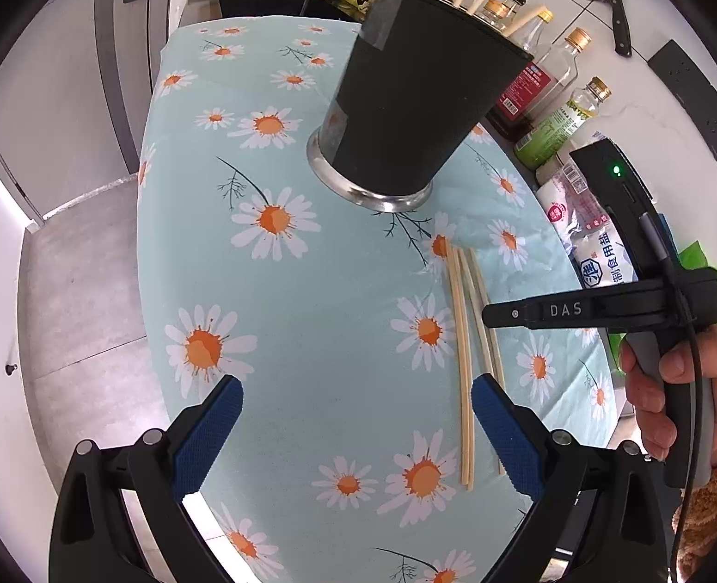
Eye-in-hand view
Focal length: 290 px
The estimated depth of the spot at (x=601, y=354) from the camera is 0.277 metres.
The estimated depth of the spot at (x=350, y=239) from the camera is 0.202 metres.
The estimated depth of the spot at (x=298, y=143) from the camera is 0.221 metres.
